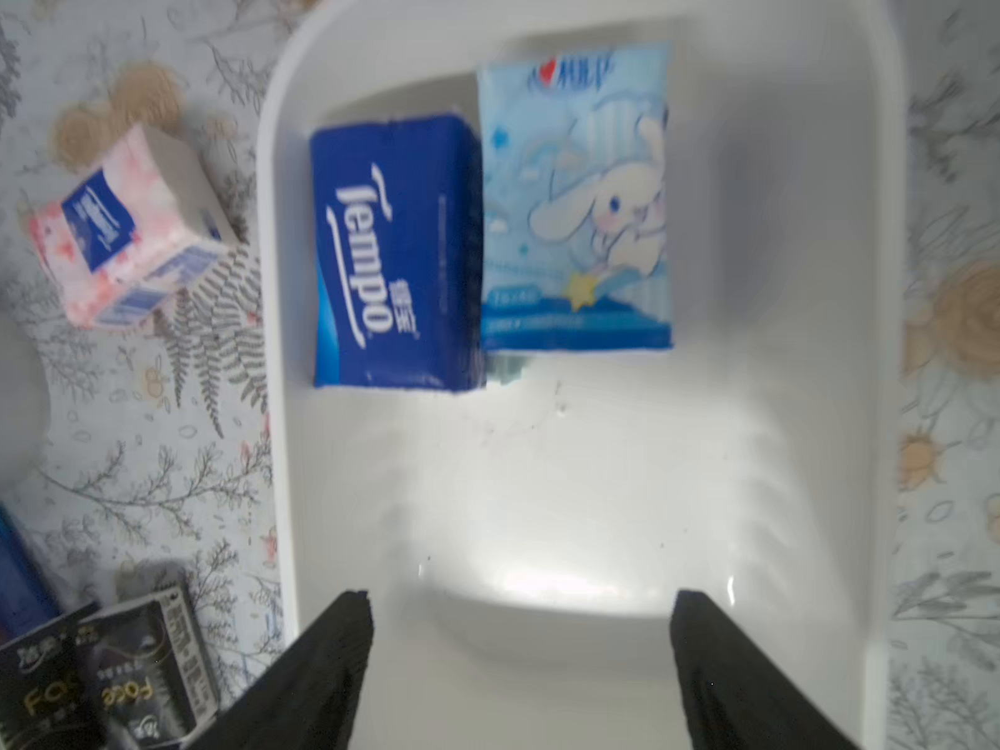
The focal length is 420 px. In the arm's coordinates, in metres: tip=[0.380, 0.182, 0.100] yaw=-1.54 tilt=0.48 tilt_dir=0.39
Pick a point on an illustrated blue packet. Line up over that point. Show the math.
Illustrated blue packet: at (574, 113)
Where the gripper would land: (558, 502)
Offset right in the picture ≈ 0.010 m
Offset up in the picture ≈ 0.111 m
Picture right, in the arm's axes = (cos(yaw), sin(yaw)) = (cos(-1.54), sin(-1.54)) = (0.031, -1.000)
Picture up, in the arm's axes = (-sin(yaw), cos(yaw)) = (1.000, 0.031)
Move = offset right × picture right + offset up × picture up = 0.010 × (0.031, -1.000) + 0.111 × (1.000, 0.031) = (0.111, -0.007) m
New position = tip + move = (0.380, 0.182) + (0.111, -0.007) = (0.491, 0.175) m
Length of the move = √(0.111² + (-0.007)²) = 0.111 m
Lined up to begin with (within 0.02 m)? 0.111 ≥ 0.02, so no
